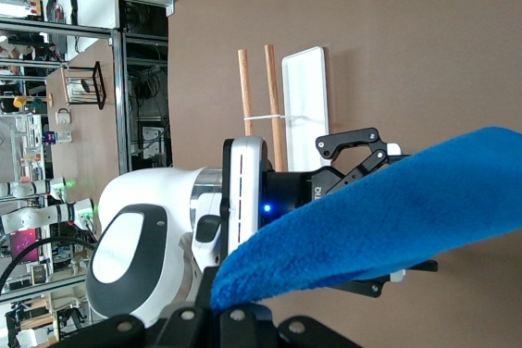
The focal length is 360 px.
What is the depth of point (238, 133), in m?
0.900
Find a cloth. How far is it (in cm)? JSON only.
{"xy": [470, 189], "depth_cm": 14.2}
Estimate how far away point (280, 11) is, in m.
0.741
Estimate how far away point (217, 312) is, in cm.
12.7
